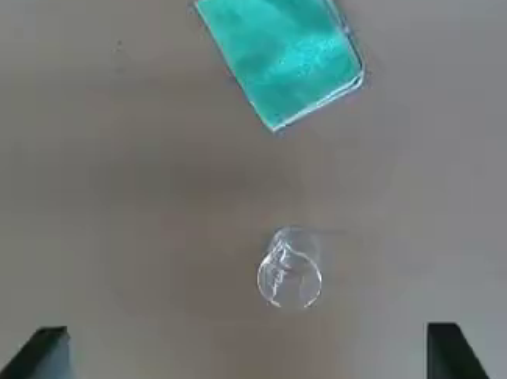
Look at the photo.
Prompt: How far away is the green cloth located at x=273, y=21 from the hand's fingertips? Answer in inches. Leave out the unit.
Response: 17.1

